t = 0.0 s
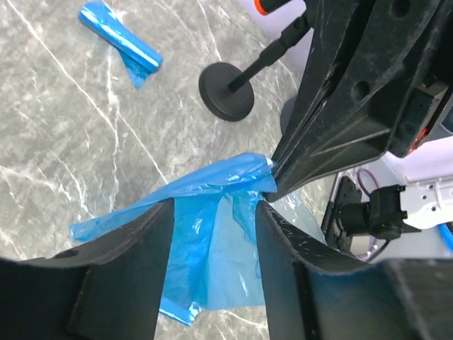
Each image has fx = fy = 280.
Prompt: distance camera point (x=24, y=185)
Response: 303 mm.

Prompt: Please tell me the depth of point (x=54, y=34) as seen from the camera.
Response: 358 mm.

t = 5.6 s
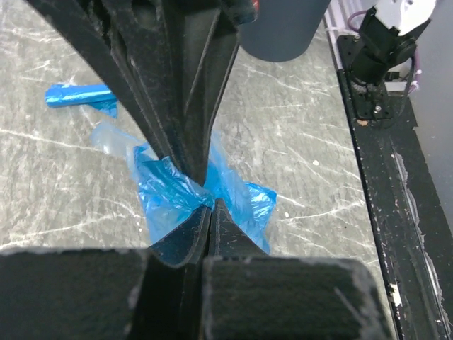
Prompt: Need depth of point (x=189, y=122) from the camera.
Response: 117 mm.

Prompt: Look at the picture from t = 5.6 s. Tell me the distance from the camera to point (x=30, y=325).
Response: 29 mm.

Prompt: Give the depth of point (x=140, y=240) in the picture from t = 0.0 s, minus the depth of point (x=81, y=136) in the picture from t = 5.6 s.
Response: -382 mm.

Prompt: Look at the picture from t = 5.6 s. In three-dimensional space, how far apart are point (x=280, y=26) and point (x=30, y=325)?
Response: 522 mm.

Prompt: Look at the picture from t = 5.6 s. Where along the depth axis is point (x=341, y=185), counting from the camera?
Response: 460 mm.

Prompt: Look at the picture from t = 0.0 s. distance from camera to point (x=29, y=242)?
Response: 293 mm.

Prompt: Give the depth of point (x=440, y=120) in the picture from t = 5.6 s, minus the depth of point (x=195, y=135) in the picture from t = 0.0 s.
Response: 71 mm.

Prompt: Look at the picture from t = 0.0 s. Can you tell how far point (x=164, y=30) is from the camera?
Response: 457 mm.

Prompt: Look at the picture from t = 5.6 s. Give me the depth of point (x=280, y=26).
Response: 466 mm.

